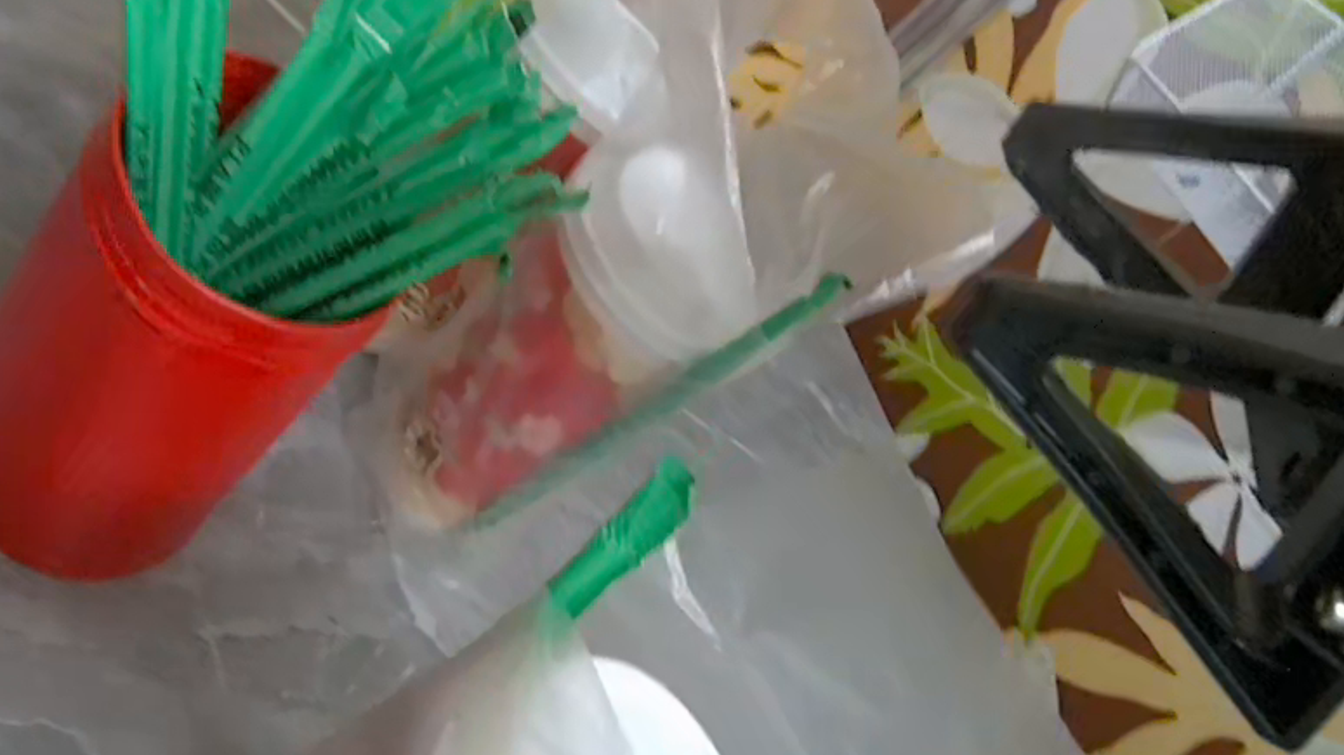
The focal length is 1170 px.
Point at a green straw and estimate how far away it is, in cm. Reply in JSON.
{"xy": [641, 526], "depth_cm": 28.6}
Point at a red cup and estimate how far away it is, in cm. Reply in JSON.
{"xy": [122, 389], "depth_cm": 34.9}
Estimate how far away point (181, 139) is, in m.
0.35
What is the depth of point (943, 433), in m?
0.90
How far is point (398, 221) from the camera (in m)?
0.39
